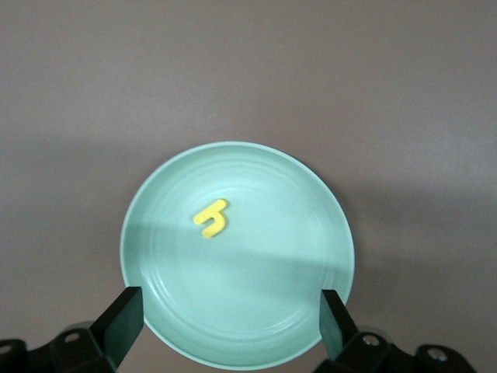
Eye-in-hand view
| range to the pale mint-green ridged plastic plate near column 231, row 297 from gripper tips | 12 centimeters |
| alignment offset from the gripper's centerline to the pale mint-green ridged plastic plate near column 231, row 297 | 1 centimeter to the left and 5 centimeters down |
